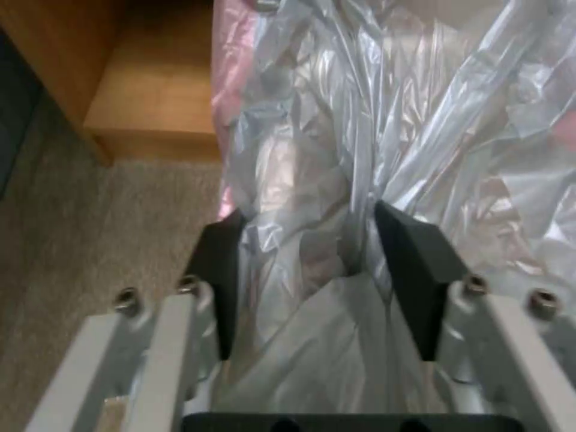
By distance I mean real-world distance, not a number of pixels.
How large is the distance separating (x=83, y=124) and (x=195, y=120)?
15.0cm

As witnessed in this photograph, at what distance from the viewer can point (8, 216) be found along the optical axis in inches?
15.63

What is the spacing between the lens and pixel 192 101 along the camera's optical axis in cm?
39.8

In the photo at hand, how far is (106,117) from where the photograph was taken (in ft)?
1.275

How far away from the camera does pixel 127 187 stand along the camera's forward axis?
0.419 meters

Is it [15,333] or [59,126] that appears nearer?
[15,333]

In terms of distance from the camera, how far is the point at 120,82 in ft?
1.335

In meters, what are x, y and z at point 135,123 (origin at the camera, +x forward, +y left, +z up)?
(0.387, 0.205, 0.092)

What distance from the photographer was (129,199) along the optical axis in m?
0.413

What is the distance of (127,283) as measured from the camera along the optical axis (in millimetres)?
374

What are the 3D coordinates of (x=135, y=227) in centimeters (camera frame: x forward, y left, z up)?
(40.0, 21.2, -1.2)

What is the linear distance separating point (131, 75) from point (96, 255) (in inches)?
7.65

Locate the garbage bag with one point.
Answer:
(336, 149)

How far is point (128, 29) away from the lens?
0.439 m

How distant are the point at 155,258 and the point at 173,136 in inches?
4.92

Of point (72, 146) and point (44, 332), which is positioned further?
point (72, 146)

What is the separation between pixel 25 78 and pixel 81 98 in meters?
0.129
